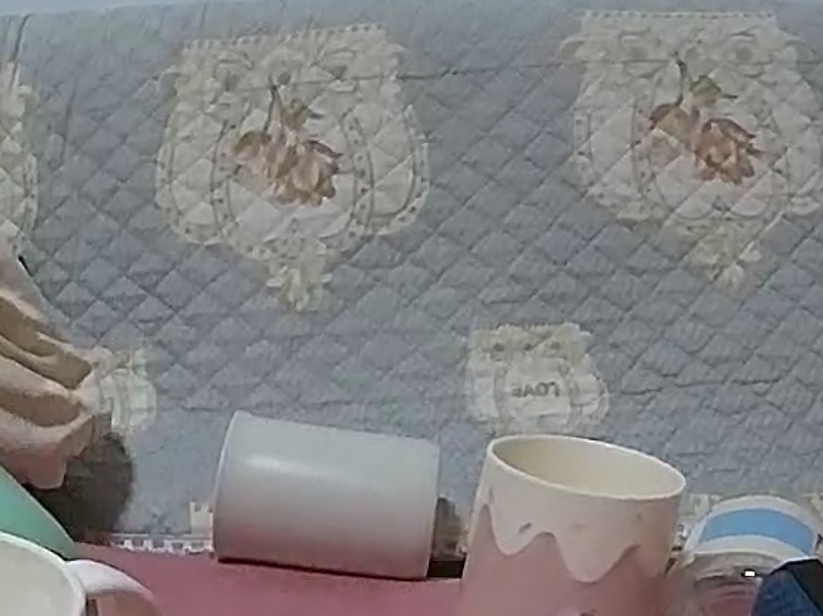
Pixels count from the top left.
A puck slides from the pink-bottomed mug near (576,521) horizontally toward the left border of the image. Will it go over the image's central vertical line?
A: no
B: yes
B
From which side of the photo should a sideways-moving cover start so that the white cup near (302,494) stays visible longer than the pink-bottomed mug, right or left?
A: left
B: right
B
